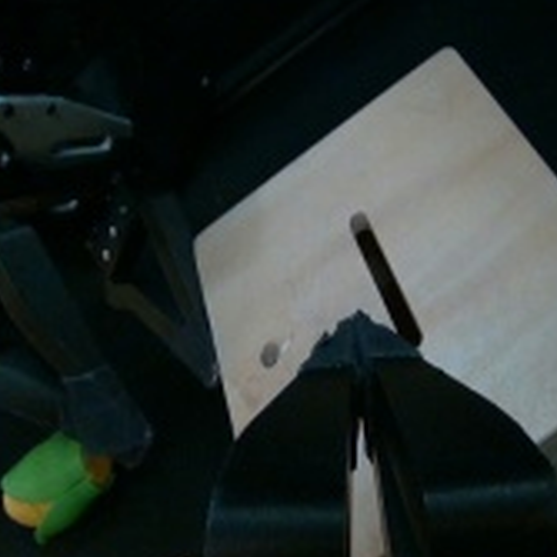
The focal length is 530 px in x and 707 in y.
the spot at (531, 108) z-depth (millimetres): 357
camera proximity the spot at (268, 268) vs the spot at (405, 58): spot at (268, 268)
farther from lens, the spot at (461, 235) or the spot at (298, 98): spot at (298, 98)
greater camera distance (the spot at (488, 475), the spot at (331, 211)): spot at (331, 211)
the spot at (405, 58) → the spot at (298, 98) length (millimetres): 98
